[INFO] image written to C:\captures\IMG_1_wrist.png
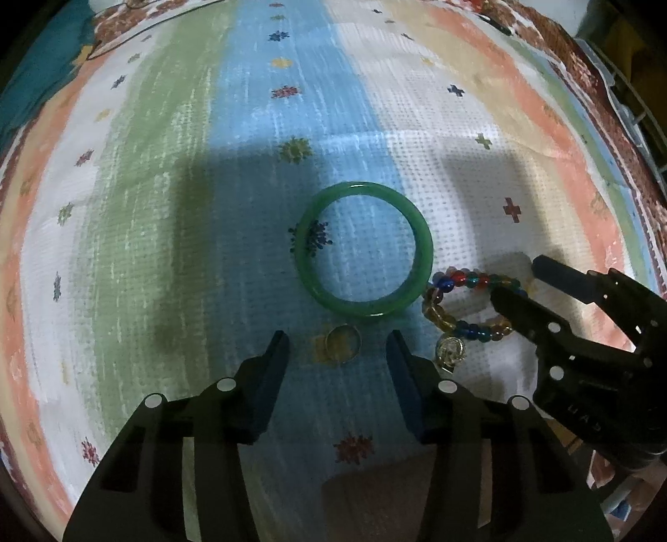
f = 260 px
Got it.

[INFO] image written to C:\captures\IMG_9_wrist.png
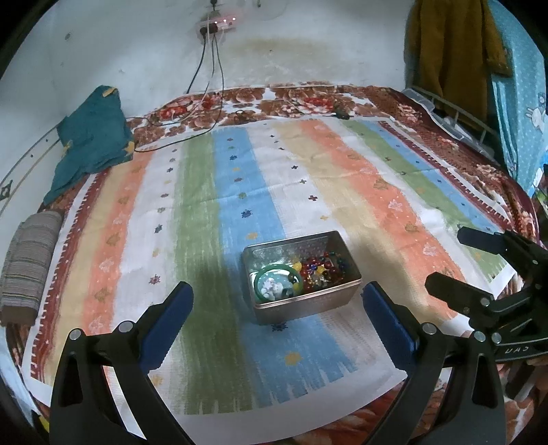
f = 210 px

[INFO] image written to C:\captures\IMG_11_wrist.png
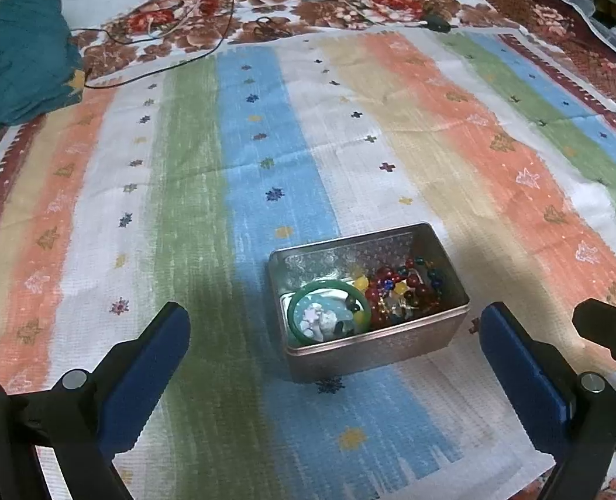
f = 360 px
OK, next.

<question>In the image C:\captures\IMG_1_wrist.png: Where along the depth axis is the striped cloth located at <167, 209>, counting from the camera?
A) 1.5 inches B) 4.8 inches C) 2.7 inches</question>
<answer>B</answer>
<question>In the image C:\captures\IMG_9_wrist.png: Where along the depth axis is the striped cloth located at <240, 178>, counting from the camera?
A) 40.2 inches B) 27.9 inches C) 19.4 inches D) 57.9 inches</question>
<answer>C</answer>
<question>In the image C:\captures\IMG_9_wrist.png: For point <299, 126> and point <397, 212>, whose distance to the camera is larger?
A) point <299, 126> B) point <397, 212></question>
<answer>A</answer>
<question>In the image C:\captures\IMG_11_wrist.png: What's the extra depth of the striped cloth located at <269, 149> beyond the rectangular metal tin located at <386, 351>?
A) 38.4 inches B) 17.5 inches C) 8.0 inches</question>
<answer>C</answer>
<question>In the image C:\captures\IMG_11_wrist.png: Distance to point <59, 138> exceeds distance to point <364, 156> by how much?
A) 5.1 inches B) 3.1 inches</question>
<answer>B</answer>
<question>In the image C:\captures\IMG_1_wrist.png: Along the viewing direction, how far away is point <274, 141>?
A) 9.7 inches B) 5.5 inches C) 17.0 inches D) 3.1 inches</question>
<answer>B</answer>
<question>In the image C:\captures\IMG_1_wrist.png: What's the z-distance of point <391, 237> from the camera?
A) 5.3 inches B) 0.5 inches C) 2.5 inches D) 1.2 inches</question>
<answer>A</answer>
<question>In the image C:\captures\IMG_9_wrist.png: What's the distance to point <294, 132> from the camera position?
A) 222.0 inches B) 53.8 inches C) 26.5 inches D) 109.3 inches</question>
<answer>C</answer>
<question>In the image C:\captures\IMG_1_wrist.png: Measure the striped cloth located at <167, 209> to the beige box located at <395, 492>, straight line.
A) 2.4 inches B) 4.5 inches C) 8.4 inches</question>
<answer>C</answer>
